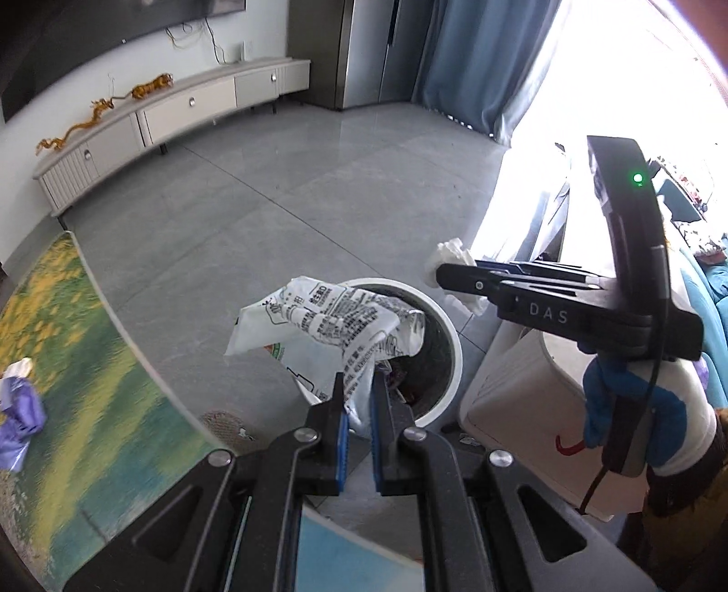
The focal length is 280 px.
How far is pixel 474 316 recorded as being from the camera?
30.37 inches

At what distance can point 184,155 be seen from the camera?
1157mm

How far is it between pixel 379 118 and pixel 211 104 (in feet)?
3.601

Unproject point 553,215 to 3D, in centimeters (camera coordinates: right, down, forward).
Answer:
(73.6, -35.0, 83.4)

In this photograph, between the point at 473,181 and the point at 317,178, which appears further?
the point at 473,181

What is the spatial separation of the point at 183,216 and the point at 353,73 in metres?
1.408

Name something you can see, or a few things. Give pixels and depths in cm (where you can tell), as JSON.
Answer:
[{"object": "printed wrapper", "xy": [328, 328]}, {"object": "white bin", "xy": [448, 360], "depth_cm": 41.0}, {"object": "painted table", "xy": [91, 387]}]

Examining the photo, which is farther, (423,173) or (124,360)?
(423,173)

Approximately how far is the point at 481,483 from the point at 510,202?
1.455 metres

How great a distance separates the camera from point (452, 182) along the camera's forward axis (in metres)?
1.189

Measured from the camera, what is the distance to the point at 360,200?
39.61 inches

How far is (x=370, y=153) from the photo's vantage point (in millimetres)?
1248

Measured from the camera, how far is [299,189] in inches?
39.84

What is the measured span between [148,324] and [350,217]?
0.745m

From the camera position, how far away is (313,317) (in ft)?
0.453

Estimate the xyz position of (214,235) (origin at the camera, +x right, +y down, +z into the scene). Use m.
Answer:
(-0.494, -0.242, 0.835)

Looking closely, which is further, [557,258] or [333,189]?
[333,189]

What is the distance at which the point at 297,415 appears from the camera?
0.568 metres
